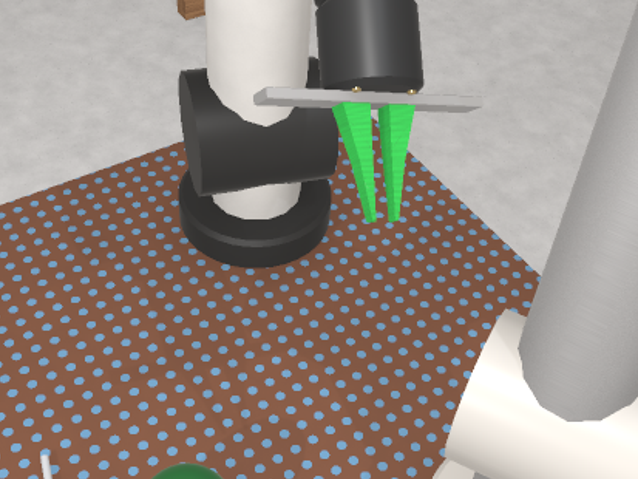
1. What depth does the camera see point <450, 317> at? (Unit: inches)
33.2 inches
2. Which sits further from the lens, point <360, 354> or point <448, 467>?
Point <360, 354>
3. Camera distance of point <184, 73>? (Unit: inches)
31.7 inches
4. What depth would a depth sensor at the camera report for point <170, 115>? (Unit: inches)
97.9 inches
